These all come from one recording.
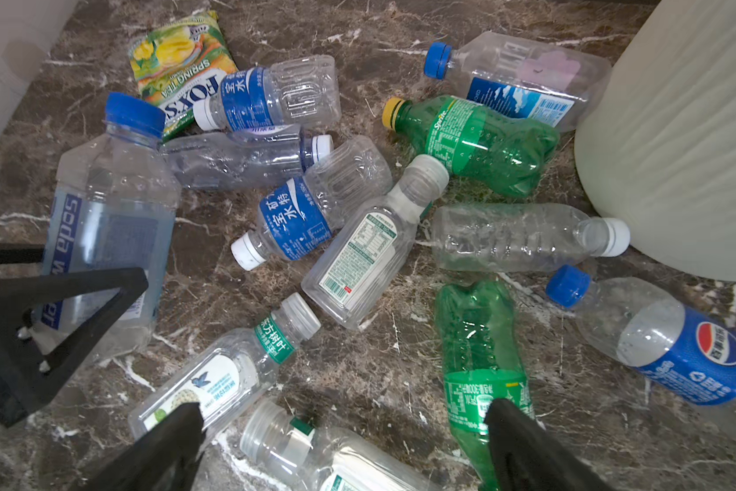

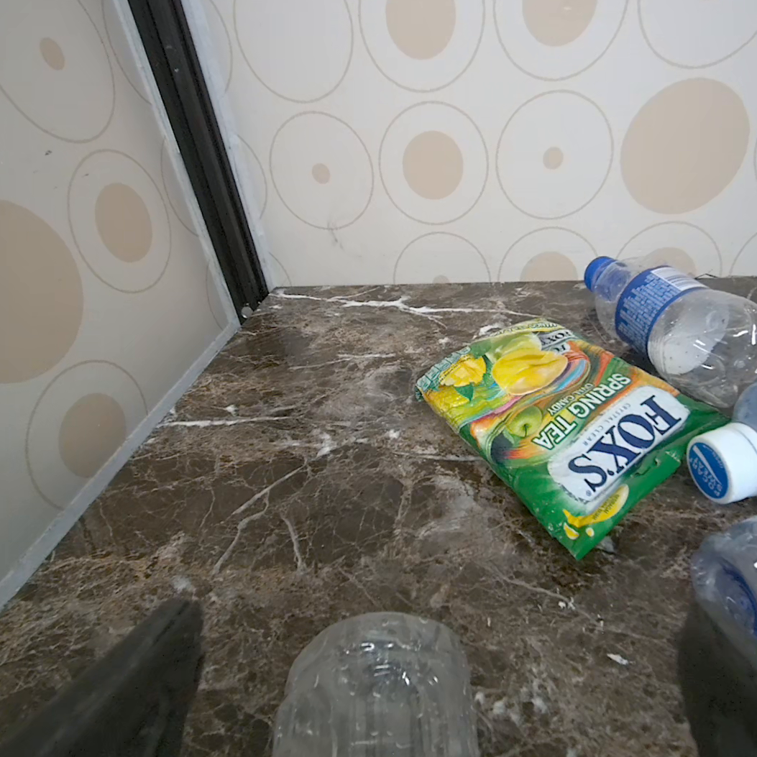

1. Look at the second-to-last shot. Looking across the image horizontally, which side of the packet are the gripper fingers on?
right
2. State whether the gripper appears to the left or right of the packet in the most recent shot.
left
